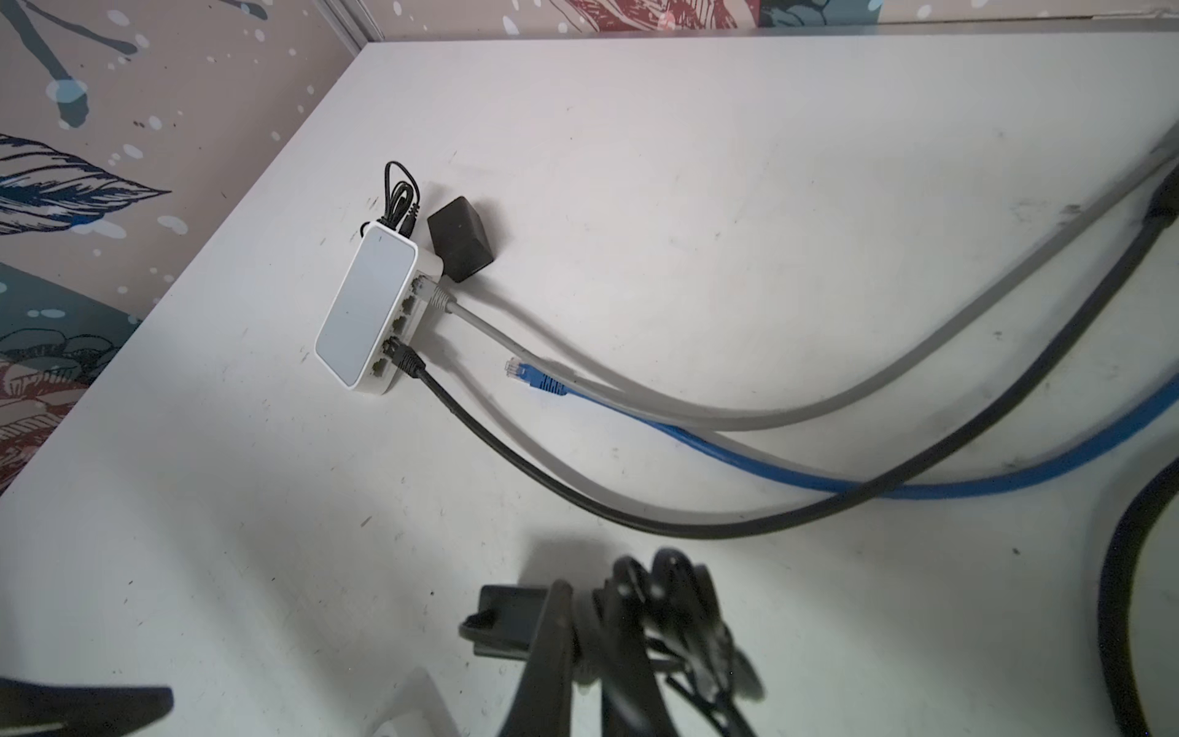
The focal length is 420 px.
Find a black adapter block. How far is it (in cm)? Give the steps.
Pixel: (456, 226)
Opposite edges: (445, 205), (473, 274)
Apparent size = sqrt((473 - 445)**2 + (274 - 205)**2) = 74 px
True size ~ 5.3 cm
Depth = focal length * true size / apparent size = 420 * 5.3 / 74 = 30.1 cm
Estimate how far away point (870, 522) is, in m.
0.177
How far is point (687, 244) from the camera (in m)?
0.261
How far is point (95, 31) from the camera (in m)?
0.418
